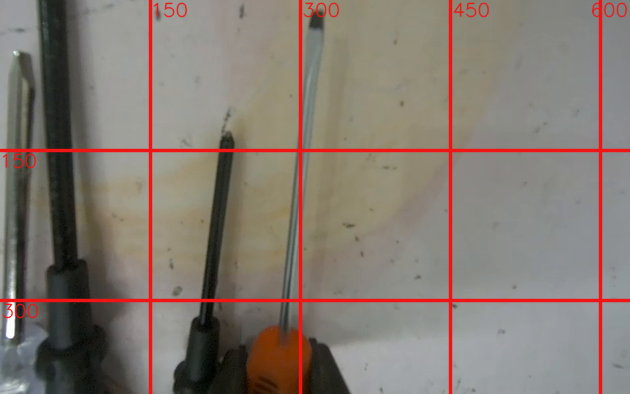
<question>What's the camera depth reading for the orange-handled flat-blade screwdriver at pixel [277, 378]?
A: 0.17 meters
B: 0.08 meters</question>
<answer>B</answer>
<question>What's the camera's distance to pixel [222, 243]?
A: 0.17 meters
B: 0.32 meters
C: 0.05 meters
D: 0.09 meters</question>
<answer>D</answer>
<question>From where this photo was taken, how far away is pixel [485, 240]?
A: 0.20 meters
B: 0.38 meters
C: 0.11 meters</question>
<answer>C</answer>
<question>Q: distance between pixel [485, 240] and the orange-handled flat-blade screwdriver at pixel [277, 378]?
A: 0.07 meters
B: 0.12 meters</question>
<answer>A</answer>
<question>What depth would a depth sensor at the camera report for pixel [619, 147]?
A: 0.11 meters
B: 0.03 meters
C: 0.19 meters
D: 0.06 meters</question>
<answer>A</answer>
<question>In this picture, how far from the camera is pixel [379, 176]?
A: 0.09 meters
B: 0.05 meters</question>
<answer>A</answer>
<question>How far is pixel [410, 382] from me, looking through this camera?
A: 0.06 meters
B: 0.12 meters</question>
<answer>B</answer>
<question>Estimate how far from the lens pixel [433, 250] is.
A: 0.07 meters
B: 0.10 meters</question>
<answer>B</answer>
